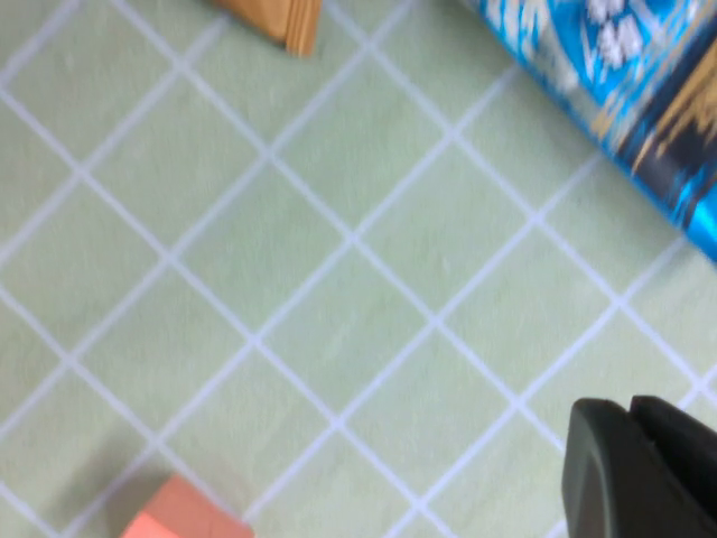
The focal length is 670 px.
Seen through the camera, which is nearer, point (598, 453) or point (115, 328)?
point (598, 453)

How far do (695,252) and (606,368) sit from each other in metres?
0.050

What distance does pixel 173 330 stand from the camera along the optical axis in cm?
23.0

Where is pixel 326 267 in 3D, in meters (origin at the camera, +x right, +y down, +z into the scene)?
(-0.010, -0.004, 0.231)

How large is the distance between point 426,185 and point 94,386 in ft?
0.430

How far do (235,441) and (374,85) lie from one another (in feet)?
0.427

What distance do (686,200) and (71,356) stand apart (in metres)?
0.207

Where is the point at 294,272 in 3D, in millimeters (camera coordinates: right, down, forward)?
(-21, -2, 231)

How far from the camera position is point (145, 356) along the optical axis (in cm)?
23.0

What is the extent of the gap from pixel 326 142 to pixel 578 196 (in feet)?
0.291

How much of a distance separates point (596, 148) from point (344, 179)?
87 millimetres

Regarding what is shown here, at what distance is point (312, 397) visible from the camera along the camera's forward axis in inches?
9.14

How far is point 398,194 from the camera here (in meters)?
0.232

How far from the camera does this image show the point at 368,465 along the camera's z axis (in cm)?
23.3

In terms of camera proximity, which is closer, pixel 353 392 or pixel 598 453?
pixel 598 453

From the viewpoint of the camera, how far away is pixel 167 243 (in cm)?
22.9

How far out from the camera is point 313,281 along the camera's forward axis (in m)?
0.231

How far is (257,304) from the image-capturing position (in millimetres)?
231

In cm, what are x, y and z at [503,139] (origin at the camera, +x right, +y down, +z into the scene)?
(5.1, -4.7, 23.2)

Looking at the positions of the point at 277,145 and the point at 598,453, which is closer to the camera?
the point at 598,453

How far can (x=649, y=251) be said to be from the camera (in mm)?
236
